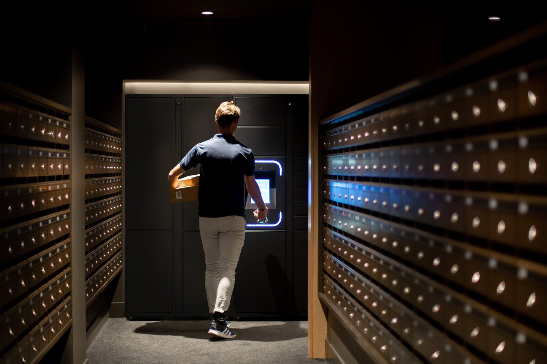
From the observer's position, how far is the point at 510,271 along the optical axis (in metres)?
1.36

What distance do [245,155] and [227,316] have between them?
161 centimetres

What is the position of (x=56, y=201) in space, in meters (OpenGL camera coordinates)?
(-1.12, -0.10, -2.98)

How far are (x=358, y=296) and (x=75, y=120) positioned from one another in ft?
6.08

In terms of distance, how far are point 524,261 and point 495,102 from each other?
0.40 metres

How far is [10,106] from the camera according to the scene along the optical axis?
2.26 meters

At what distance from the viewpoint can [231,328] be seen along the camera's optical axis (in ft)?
16.0

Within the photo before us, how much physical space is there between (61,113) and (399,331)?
6.73 feet

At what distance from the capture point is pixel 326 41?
3.93m

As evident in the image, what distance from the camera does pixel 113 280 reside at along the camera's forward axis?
5.38 m

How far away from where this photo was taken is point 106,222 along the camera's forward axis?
469 cm

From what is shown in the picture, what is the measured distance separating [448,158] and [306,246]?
3540 mm

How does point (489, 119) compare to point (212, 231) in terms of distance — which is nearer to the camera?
point (489, 119)

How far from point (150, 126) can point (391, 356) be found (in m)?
3.47

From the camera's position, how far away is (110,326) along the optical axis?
16.4ft

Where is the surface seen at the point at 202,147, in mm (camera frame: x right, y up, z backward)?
(-544, 262, -4419)

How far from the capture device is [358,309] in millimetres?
2895

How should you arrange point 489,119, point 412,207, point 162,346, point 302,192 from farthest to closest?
point 302,192 → point 162,346 → point 412,207 → point 489,119

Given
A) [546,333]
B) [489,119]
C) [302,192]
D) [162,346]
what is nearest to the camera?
[546,333]

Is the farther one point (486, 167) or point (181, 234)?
point (181, 234)

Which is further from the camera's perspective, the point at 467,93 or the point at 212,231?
the point at 212,231

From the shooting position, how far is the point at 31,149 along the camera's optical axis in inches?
100

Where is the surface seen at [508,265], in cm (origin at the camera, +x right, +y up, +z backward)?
(56, -20, -136)
